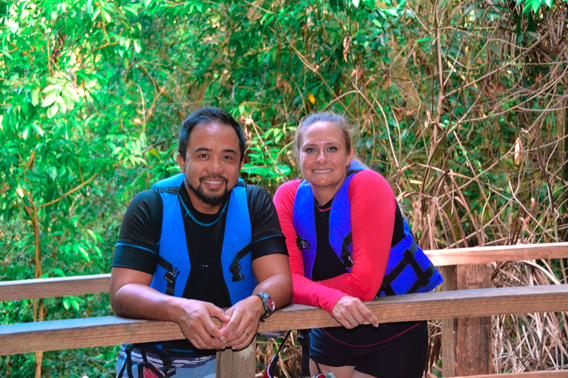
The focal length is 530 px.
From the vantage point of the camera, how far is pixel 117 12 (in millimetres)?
3809

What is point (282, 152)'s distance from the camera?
3.85 m

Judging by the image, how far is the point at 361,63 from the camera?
3594mm

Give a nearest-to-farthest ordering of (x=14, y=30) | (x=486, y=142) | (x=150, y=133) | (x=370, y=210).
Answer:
(x=370, y=210) < (x=14, y=30) < (x=486, y=142) < (x=150, y=133)

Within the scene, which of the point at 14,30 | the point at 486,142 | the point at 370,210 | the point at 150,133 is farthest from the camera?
the point at 150,133

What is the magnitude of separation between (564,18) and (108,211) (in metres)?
4.71

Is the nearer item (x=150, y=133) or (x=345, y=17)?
(x=345, y=17)

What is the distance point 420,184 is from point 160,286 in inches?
98.2

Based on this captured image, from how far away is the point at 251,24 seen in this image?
3.88 metres

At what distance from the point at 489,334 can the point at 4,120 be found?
2.89 m

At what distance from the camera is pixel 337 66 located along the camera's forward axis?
379 centimetres

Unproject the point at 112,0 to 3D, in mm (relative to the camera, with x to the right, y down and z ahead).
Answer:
(-1238, -1366, 3822)

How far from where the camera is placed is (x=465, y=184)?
10.1 ft

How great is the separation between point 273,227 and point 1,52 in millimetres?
2578

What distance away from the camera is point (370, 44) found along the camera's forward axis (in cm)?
349

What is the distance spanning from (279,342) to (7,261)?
8.41ft

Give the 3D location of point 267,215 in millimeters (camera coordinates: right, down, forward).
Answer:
(-52, 82, 1643)

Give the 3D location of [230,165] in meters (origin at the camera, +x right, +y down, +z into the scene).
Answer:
(-0.17, -0.07, 1.67)

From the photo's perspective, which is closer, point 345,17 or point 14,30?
point 14,30

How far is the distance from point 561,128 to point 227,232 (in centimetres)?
303

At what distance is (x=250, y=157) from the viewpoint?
3.69 meters

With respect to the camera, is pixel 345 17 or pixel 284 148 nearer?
pixel 284 148

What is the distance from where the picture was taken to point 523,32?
3426 mm
